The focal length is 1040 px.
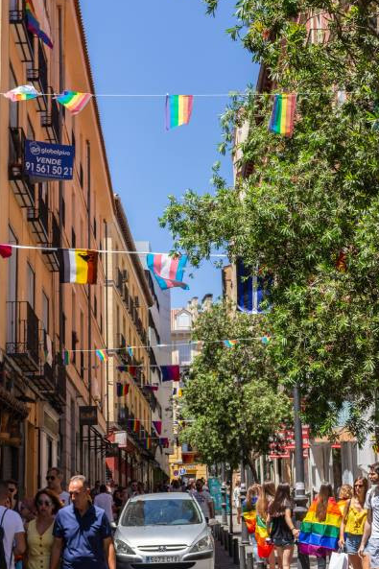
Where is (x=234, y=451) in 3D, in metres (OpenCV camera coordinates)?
(1.47, 5.46, 33.97)

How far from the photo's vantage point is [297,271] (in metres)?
10.0

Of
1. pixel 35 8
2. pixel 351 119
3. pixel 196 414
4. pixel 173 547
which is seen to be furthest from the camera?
pixel 196 414

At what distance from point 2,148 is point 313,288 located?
1217 cm

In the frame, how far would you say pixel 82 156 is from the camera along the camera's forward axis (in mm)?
39816

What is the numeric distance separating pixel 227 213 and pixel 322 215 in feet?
13.4

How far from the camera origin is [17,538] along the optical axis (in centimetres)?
959

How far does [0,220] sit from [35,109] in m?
6.30

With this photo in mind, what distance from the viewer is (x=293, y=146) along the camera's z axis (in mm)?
10958

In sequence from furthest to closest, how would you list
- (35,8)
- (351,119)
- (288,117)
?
(35,8) → (288,117) → (351,119)

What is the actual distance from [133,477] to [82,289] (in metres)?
29.8

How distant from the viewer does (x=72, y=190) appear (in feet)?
115

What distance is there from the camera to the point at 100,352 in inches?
1211

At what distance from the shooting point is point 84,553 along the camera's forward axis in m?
9.26

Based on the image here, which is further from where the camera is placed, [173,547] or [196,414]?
[196,414]

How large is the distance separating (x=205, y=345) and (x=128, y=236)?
95.6 feet

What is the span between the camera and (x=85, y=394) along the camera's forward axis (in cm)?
3857

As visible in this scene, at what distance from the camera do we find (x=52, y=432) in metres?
29.2

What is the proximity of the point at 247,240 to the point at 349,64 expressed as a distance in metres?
2.68

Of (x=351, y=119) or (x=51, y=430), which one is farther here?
(x=51, y=430)

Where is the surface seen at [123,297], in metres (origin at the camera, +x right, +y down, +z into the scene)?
(-3.64, 0.74, 57.17)

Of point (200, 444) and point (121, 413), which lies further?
point (121, 413)

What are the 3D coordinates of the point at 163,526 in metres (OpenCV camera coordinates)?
(-0.45, 4.21, 18.05)
